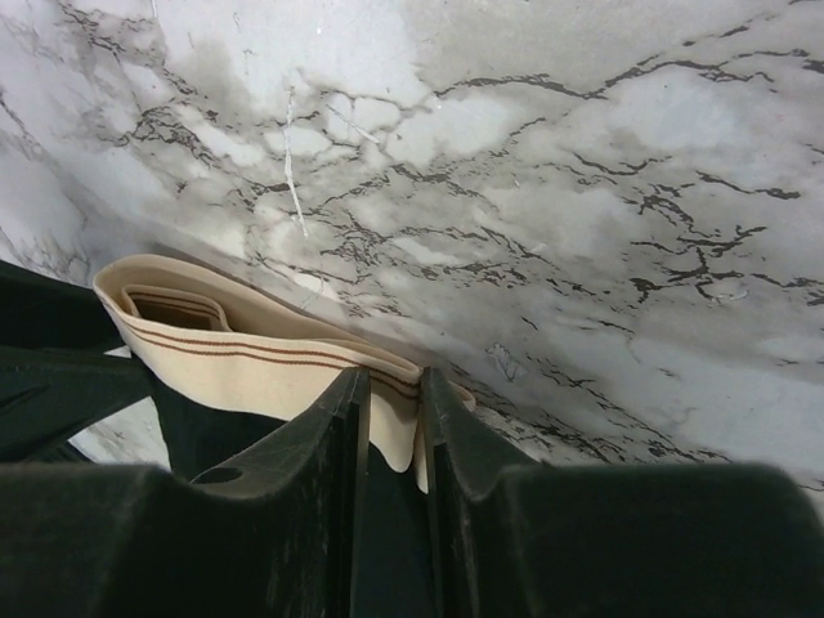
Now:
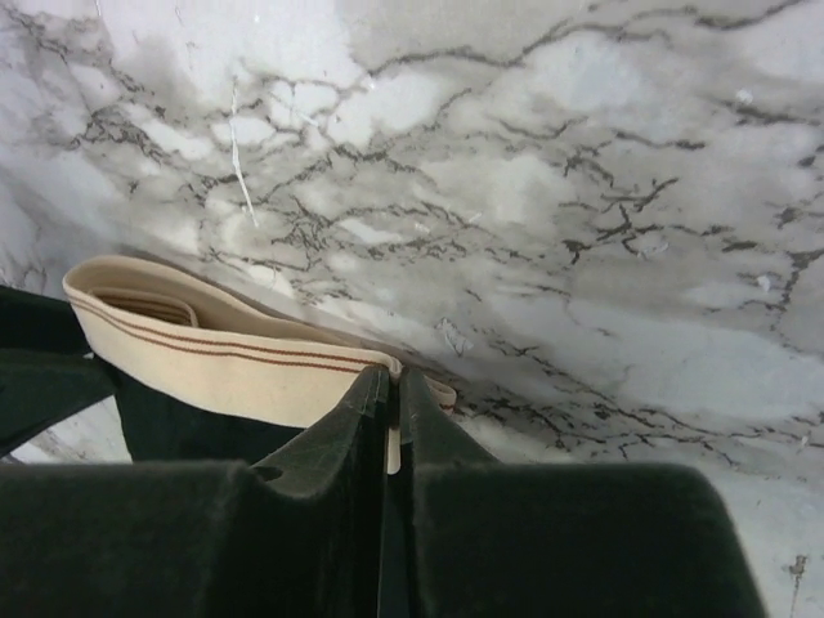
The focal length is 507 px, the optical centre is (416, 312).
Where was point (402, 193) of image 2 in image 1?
[461, 217]
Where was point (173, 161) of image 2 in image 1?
[223, 165]
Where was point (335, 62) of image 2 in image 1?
[399, 80]
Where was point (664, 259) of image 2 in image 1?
[741, 307]
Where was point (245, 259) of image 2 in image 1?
[292, 267]
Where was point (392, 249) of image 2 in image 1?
[446, 270]
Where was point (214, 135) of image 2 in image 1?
[267, 143]
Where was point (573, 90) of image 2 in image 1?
[658, 128]
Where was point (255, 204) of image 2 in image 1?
[306, 214]
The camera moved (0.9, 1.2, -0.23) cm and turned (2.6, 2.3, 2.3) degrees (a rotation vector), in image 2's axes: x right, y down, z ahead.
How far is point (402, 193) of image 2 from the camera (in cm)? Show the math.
Match in image 1: (461, 217)
Lens distortion: small
Corrected for the turn = (461, 217) rotated by (-2.6, -2.3, -2.3) degrees = (437, 240)
Disparity in y = 240 - 193 = 47 px
Pixels from centre = 240 - 312 = -72 px
Depth = (focal length * move down - pixels from centre * move ahead) / disparity = (507 * 1.2 - (-72) * (-0.23)) / 47 = (608.4 - 16.56) / 47 = 591.84 / 47 = 12.6 cm
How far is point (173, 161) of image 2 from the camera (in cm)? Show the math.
Match in image 1: (223, 165)
Lens distortion: small
Corrected for the turn = (223, 165) rotated by (-2.6, -2.3, -2.3) degrees = (196, 196)
Disparity in y = 196 - 161 = 35 px
Pixels from centre = 196 - 312 = -116 px
Depth = (focal length * move down - pixels from centre * move ahead) / disparity = (507 * 1.2 - (-116) * (-0.23)) / 35 = (608.4 - 26.68) / 35 = 581.72 / 35 = 16.6 cm
